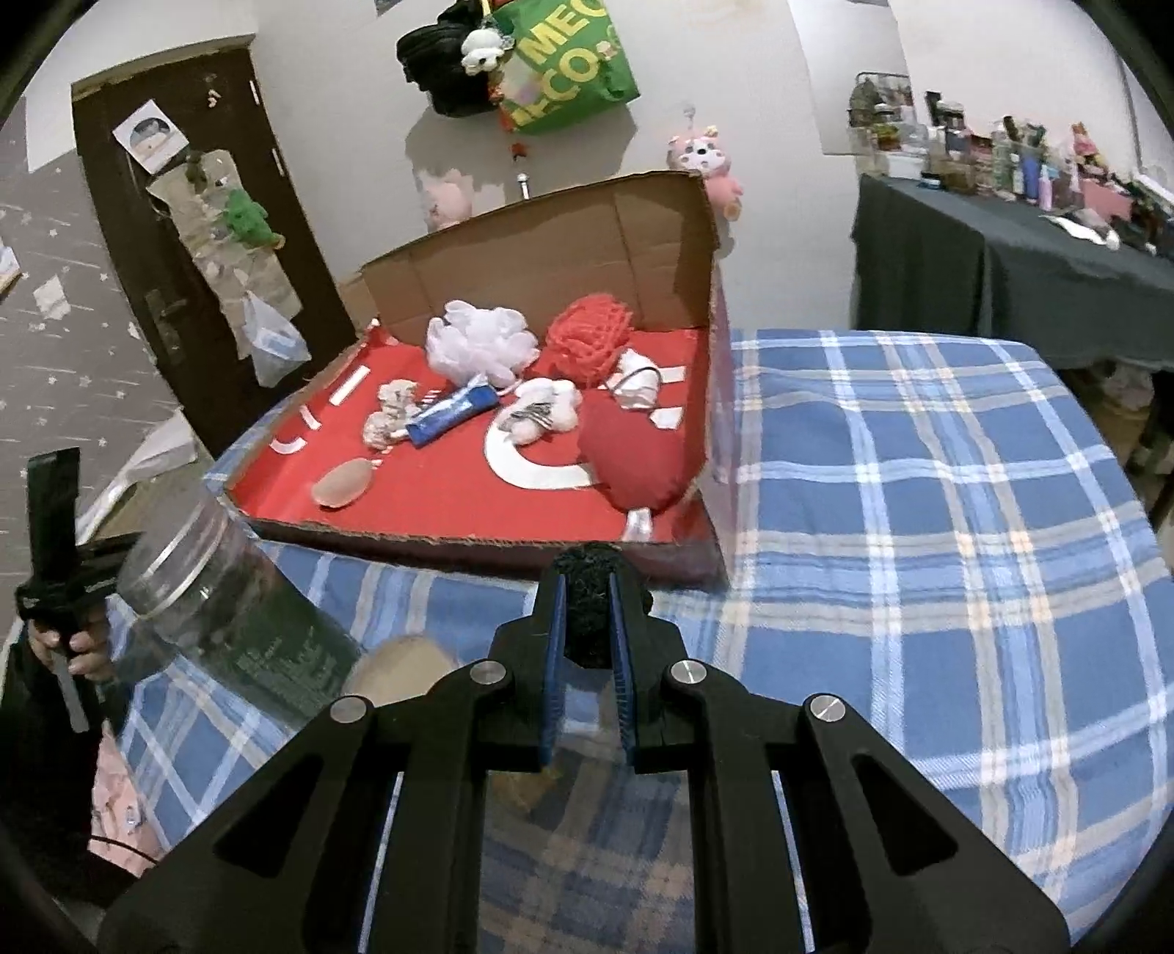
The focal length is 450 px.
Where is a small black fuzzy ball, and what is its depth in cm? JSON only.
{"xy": [588, 564], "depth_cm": 12.5}
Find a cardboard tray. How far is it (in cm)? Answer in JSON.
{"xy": [637, 240], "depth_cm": 32.7}
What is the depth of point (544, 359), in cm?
39.5
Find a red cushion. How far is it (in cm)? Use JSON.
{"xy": [637, 461], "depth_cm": 21.6}
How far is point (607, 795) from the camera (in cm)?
12.9
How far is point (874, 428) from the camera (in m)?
0.224
